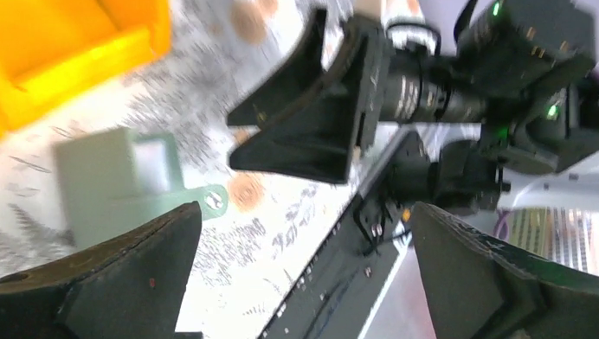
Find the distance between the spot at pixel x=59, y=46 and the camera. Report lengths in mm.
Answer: 261
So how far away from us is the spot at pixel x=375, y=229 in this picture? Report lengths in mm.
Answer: 474
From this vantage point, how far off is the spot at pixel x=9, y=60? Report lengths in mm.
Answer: 240
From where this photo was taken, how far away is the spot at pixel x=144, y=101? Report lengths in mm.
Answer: 299
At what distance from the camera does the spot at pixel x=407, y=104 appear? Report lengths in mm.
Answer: 263
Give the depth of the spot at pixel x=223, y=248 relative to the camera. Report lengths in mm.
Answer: 336
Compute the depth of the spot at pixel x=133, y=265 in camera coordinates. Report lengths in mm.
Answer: 93
